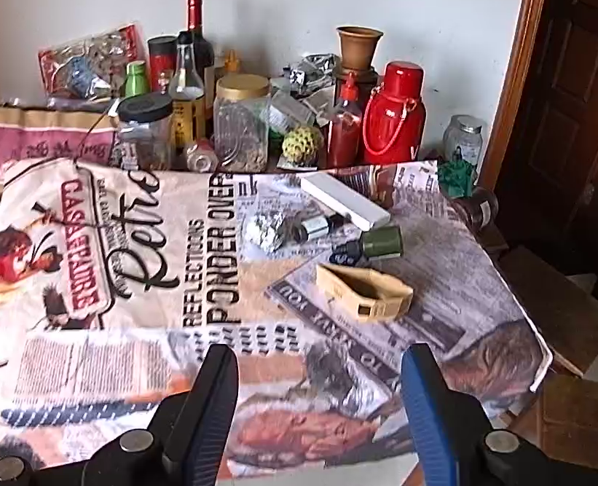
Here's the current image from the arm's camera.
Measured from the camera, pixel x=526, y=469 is 66 mm away.
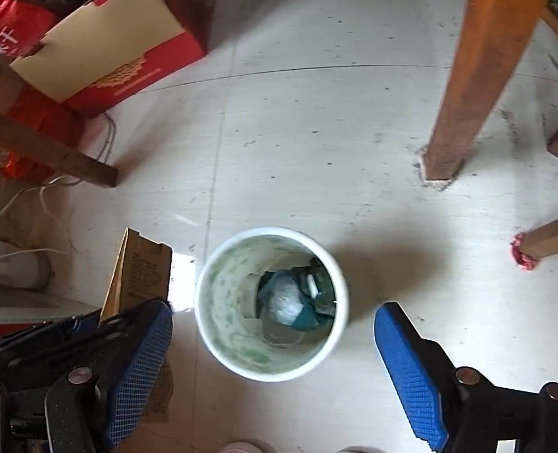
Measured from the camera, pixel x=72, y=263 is 699 mm away.
